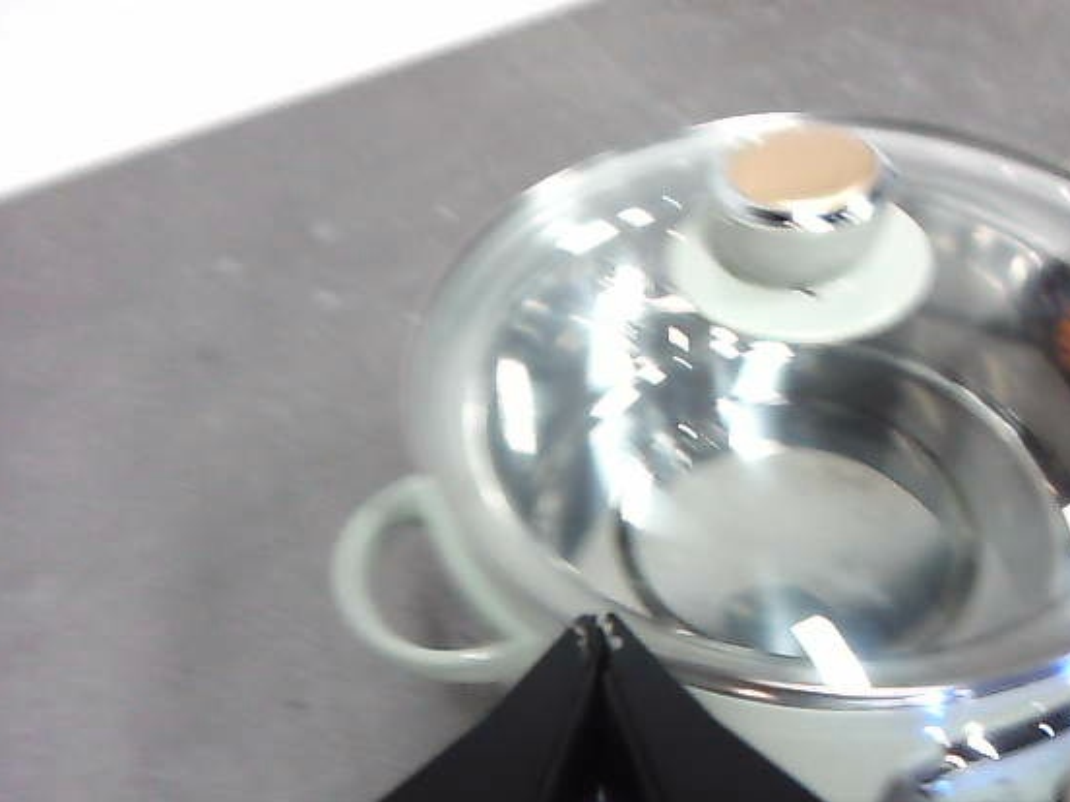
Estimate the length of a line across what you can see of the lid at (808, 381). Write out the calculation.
Physical span ≈ 15.1 cm
Edges: (808, 121), (808, 688)
Span in the image = 688 - 121 = 567 px
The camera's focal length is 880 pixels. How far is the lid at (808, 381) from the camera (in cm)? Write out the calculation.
Distance from the camera = focal length · physical span / span in the image = 880 · 15.1 / 567 = 23.4 cm
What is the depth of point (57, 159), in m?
0.678
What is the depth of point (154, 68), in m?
0.665
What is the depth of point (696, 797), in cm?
8.0
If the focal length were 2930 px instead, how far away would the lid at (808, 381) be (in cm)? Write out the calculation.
Distance from the camera = focal length · physical span / span in the image = 2930 · 15.1 / 567 = 78.0 cm
